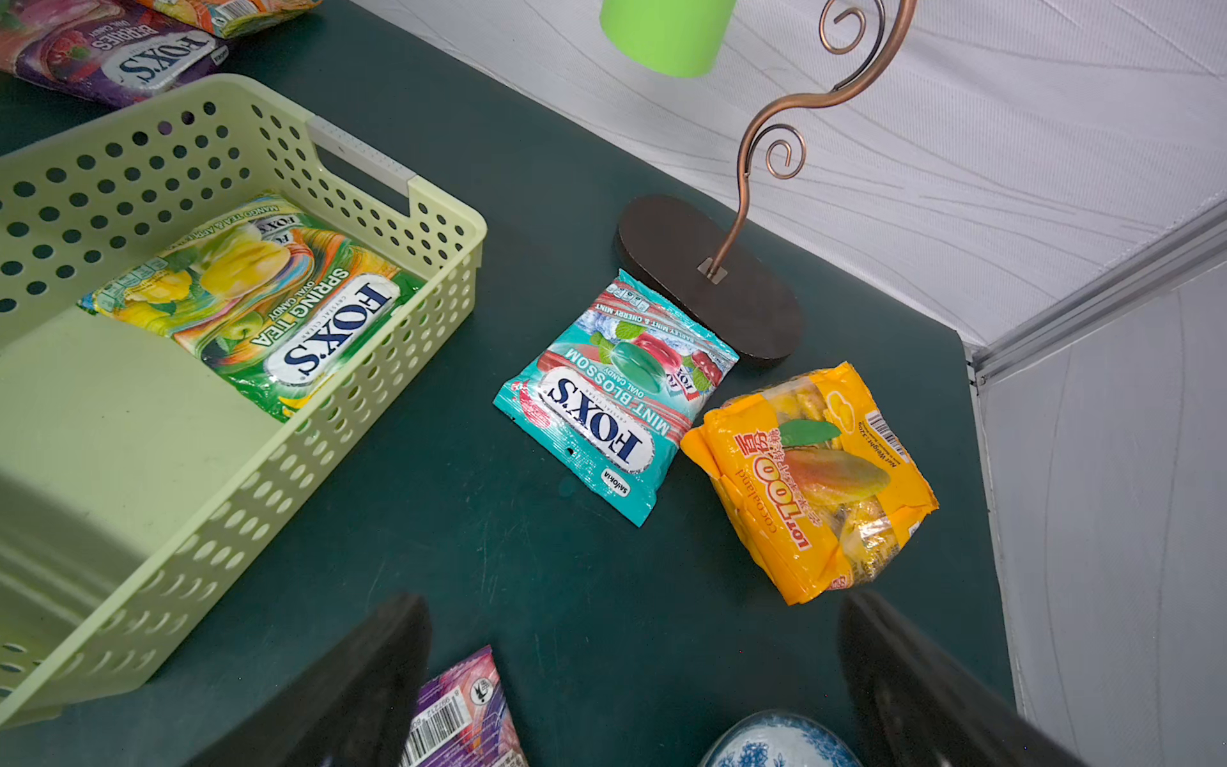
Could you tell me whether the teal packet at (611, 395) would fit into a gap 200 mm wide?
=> Yep.
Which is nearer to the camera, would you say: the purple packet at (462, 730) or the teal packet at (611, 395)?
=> The purple packet is closest.
